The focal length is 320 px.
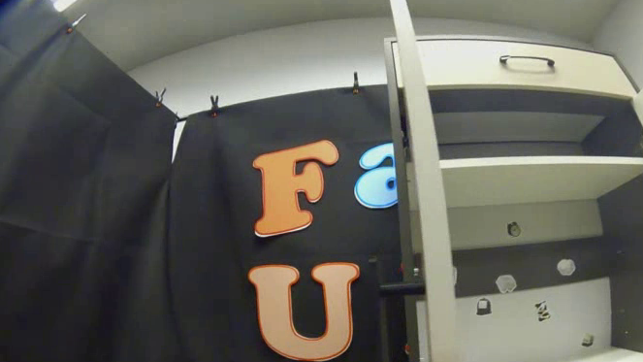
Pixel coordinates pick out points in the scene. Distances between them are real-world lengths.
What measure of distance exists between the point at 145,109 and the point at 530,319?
1.407 m

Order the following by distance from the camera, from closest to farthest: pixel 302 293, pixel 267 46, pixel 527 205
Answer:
pixel 527 205
pixel 302 293
pixel 267 46

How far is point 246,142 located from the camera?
971mm

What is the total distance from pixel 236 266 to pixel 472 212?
650mm

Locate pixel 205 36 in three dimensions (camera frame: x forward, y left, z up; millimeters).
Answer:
(2207, 1014, 1391)

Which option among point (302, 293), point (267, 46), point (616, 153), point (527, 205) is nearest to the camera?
point (616, 153)

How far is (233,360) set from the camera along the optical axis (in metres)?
0.692

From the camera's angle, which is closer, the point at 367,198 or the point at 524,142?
the point at 524,142

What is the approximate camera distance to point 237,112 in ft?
3.406

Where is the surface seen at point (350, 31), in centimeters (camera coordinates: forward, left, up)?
(188.9, -13.9, 116.3)

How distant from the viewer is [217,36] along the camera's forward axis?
2227 millimetres

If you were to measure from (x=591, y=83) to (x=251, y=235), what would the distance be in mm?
920

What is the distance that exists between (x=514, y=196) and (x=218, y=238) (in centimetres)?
77.3

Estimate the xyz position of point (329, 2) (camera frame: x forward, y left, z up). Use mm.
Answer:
(1938, 26, 1502)

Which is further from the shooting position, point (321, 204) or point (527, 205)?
point (321, 204)

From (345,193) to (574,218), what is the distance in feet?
2.007

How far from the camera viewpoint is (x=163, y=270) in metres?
0.758

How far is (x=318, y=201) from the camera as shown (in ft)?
2.816

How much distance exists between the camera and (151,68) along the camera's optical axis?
7.110ft

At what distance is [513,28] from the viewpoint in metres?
1.907

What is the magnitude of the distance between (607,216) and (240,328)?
96.3 cm

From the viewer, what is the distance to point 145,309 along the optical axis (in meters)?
0.683
